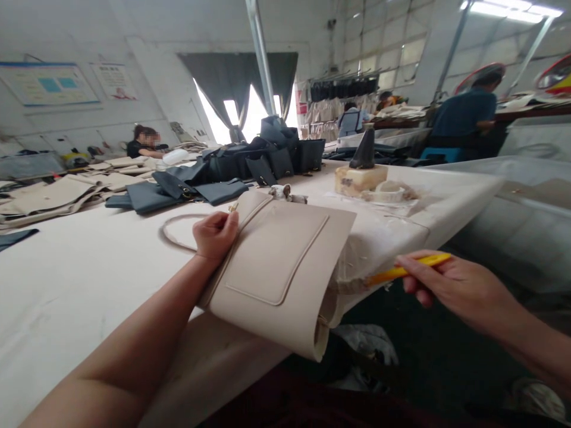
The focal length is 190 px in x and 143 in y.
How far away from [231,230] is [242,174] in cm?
81.4

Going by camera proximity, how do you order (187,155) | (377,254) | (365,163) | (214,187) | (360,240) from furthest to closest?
(187,155), (214,187), (365,163), (360,240), (377,254)

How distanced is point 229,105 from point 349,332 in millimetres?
7852

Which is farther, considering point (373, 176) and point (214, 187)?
point (214, 187)

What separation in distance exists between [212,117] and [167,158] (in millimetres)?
5965

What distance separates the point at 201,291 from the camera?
10.50 inches

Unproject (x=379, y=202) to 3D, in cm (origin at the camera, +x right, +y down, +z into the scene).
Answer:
(26.9, -4.3, 58.4)

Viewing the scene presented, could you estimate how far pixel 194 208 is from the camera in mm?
714

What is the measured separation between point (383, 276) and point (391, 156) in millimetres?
1230

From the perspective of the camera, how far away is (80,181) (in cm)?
97.9

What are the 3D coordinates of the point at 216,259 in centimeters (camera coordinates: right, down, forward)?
(-10.6, 9.3, 27.7)

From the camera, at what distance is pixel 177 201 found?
2.454 feet

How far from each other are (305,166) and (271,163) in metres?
0.18

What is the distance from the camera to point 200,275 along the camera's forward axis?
256mm

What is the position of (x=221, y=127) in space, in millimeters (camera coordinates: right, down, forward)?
(-2207, -3955, 6348)

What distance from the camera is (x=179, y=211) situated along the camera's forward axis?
0.70m

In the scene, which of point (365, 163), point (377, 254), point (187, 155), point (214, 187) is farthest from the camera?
point (187, 155)

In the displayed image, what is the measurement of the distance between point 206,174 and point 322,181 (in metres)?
0.59

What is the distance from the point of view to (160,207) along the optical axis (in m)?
0.72

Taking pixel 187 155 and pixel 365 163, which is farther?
pixel 187 155

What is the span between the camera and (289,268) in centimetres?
21.3

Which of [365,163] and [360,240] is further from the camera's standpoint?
[365,163]

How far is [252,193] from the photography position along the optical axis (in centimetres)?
40.7
